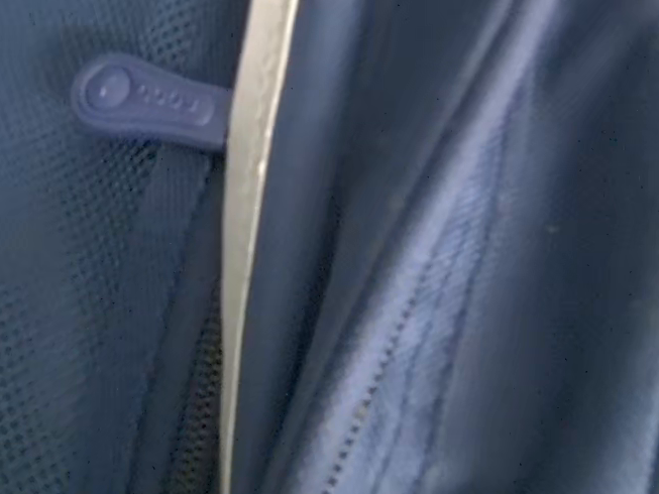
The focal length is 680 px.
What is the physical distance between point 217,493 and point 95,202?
47 millimetres

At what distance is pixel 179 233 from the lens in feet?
0.345

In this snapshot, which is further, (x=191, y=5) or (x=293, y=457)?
(x=191, y=5)

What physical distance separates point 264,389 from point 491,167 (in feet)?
0.141

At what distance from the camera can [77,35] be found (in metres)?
0.113

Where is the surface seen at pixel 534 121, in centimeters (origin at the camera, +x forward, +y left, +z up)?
(10.4, -2.8, 1.6)

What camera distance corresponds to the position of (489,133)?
0.308 ft

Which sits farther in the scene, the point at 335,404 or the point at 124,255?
the point at 124,255

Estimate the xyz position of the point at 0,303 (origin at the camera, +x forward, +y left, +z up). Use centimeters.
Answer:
(10.1, 5.3, -0.9)

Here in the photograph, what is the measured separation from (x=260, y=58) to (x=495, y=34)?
0.033 m

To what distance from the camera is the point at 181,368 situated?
0.102m

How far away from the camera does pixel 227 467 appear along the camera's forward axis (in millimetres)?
96

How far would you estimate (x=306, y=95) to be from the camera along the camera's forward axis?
10.1 centimetres

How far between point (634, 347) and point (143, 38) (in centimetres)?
8.5

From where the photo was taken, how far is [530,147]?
103mm

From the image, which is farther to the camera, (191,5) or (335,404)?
(191,5)

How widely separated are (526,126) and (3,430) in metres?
0.089

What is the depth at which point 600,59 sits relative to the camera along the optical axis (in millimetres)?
103

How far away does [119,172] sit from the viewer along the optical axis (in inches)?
4.22

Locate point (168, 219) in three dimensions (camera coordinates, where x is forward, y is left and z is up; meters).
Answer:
(0.106, 0.026, 0.004)
